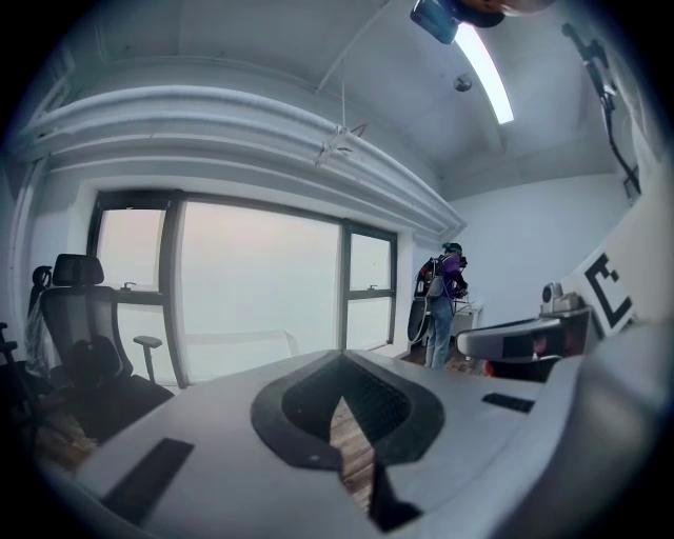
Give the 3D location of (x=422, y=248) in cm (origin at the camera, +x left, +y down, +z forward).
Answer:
(-132.2, -34.6, 232.7)

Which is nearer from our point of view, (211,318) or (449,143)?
(211,318)

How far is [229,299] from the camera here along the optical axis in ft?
4.035

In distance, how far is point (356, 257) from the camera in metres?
1.948

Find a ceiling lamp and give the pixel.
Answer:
(486, 73)

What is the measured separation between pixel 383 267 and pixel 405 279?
0.359 m

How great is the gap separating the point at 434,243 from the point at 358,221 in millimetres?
1616

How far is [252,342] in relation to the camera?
131.9cm

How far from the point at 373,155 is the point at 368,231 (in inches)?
42.09

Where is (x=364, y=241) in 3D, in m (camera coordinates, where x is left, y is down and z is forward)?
(-0.333, -0.380, 2.023)

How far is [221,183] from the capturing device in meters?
0.946

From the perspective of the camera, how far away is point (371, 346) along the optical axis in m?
2.123

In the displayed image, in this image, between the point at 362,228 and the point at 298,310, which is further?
the point at 362,228

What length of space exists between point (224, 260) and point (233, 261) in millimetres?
75

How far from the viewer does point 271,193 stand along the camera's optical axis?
118.4cm

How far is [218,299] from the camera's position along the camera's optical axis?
1.181m

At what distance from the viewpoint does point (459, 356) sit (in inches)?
69.65

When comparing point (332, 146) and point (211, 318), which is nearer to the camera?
point (332, 146)
